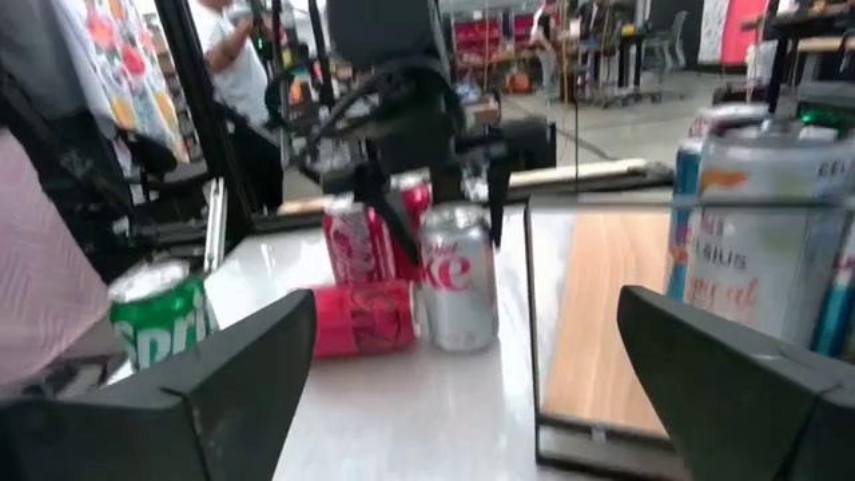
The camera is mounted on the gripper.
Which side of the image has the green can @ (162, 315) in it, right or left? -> left
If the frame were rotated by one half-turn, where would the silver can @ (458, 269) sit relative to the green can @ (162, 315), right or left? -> left
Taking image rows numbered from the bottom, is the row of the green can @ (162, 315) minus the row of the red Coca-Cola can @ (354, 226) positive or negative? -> negative
